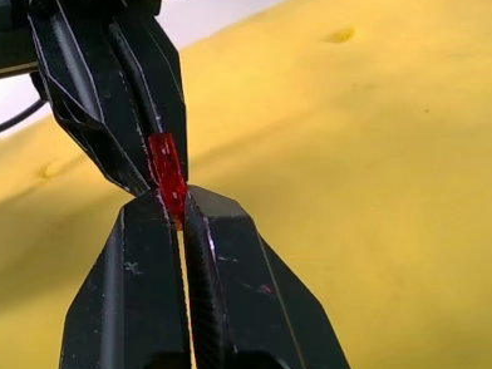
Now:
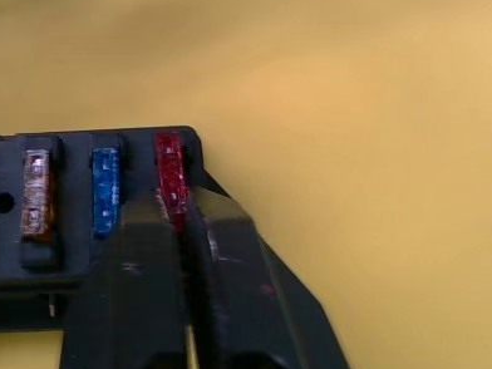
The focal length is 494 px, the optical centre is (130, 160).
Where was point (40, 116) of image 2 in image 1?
out of view
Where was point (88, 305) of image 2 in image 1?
on the gripper
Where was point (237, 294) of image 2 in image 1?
on the gripper
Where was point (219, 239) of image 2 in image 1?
on the gripper
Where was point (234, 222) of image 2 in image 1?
on the gripper
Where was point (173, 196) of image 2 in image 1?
on the gripper
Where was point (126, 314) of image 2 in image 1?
on the gripper
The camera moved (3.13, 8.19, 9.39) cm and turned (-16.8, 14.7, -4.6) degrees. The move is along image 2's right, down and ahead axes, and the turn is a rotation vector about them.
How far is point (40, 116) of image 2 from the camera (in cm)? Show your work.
In image 1: out of view, so can't triangulate
Estimated depth ≈ 15.1 cm
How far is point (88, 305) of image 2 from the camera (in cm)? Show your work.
In image 1: it moves with the camera, so can't triangulate
Estimated depth ≈ 6.3 cm
